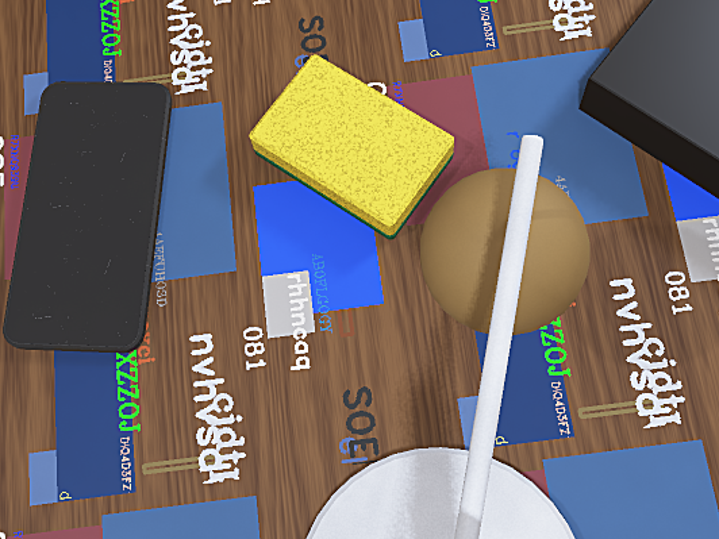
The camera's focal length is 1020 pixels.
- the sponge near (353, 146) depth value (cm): 55.7
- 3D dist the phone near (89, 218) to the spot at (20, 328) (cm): 7.1
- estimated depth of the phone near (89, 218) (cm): 57.0
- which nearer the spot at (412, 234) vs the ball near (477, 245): ball near (477, 245)
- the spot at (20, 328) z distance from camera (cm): 55.2
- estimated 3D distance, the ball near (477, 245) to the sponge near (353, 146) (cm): 19.2
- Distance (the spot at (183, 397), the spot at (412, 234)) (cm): 15.3
